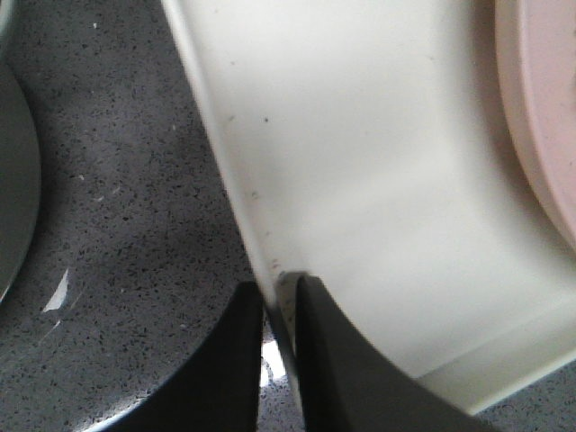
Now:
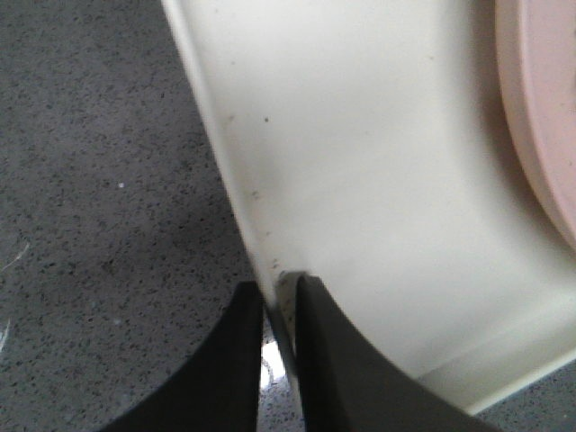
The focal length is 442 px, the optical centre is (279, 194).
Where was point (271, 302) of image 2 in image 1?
moved
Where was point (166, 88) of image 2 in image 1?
hidden
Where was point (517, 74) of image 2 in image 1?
moved
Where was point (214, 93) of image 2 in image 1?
moved
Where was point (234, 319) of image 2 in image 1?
on the gripper
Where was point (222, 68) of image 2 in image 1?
moved
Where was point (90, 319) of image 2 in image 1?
[209, 240]
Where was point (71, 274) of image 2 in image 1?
[195, 196]
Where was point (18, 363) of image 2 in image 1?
[142, 271]
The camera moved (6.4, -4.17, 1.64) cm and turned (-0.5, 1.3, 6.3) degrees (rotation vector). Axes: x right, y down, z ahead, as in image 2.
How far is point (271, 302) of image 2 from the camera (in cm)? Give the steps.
Match in image 1: it moved, so can't triangulate
Depth ≈ 12.8 cm
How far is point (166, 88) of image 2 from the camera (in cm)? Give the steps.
Match in image 1: hidden, so can't triangulate
Depth ≈ 28.9 cm
